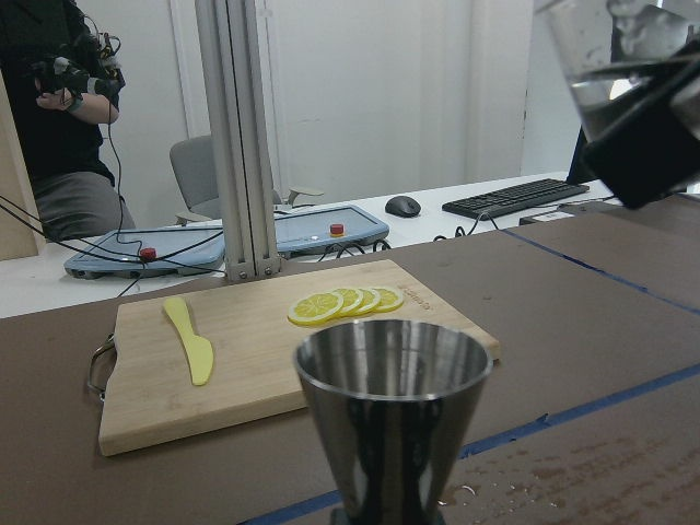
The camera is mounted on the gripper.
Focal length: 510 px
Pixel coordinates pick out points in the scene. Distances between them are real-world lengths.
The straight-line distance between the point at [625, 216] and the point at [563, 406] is 0.6 metres.
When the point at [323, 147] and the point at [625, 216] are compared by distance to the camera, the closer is the point at [625, 216].
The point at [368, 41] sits 2.6 metres from the camera.
